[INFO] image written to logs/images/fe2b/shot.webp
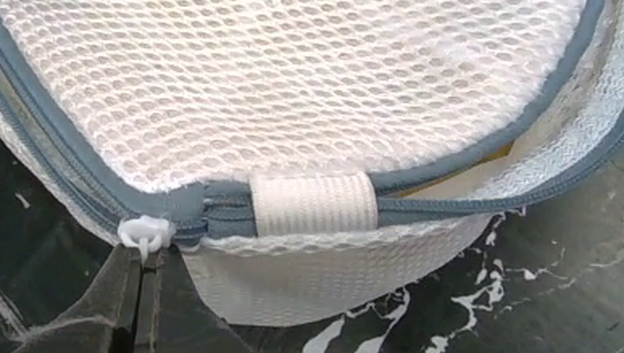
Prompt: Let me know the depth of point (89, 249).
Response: 32.6 cm

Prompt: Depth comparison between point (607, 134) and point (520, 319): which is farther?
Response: Point (520, 319)

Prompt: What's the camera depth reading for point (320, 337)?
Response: 28.7 cm

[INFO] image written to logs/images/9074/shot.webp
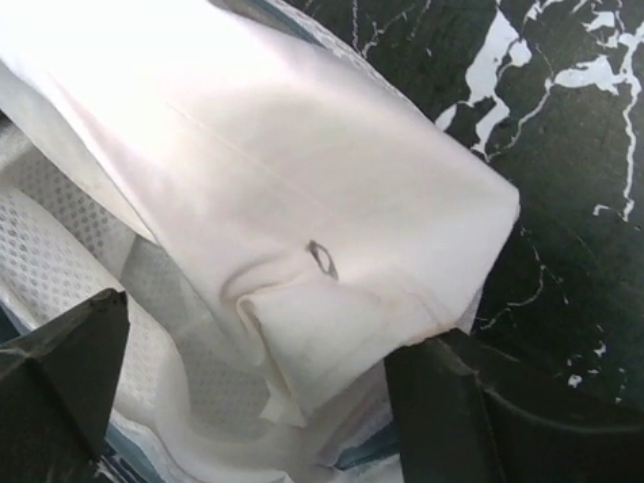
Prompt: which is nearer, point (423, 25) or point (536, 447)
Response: Point (536, 447)

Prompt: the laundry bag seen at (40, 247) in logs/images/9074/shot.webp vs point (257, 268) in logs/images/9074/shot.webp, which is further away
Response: The laundry bag seen at (40, 247) in logs/images/9074/shot.webp

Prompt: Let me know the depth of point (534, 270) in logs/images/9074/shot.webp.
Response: 20.6 cm

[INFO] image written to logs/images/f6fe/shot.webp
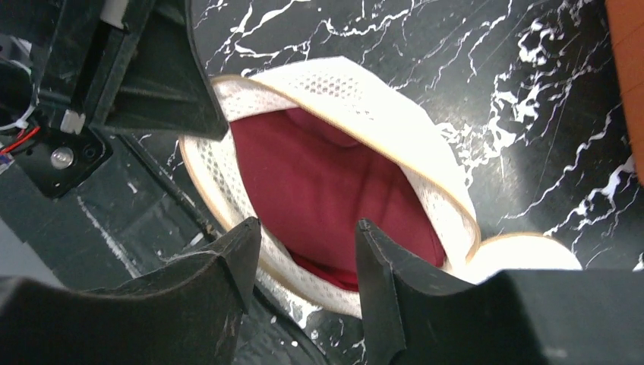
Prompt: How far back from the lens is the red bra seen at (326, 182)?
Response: 23.2 cm

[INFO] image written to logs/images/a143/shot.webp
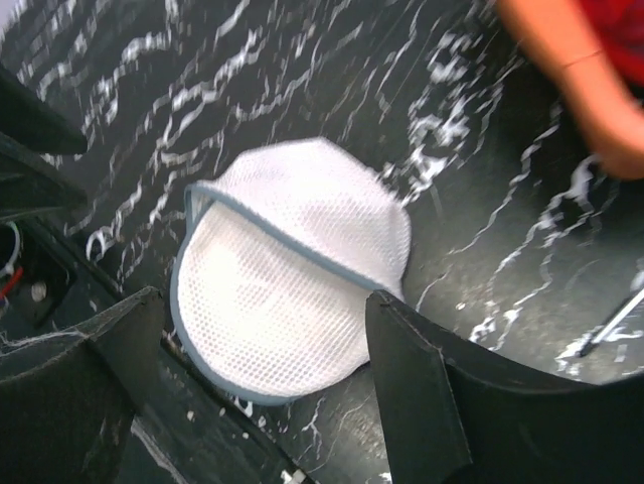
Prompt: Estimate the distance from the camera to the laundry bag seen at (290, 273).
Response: 32.3 cm

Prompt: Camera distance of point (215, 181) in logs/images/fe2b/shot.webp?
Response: 14.4 cm

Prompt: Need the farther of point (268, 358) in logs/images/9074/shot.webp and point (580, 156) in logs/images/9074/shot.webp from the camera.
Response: Point (580, 156) in logs/images/9074/shot.webp

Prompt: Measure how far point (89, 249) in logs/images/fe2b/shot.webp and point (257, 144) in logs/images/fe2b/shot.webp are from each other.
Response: 20.0 cm

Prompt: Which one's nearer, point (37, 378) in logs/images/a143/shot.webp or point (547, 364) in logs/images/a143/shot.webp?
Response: Point (37, 378) in logs/images/a143/shot.webp

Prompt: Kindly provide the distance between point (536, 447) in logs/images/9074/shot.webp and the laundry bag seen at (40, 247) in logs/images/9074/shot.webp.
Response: 17.7 cm

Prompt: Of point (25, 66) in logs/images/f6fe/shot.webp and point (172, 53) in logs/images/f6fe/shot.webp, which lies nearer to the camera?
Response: Point (172, 53) in logs/images/f6fe/shot.webp

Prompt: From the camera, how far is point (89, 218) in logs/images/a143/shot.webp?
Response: 43.3 cm

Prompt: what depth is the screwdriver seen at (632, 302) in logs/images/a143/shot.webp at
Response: 28.6 cm

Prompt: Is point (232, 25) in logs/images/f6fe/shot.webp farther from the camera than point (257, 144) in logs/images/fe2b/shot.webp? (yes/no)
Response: Yes

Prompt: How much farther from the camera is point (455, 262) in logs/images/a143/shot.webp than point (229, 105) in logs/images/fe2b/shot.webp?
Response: 16.2 cm

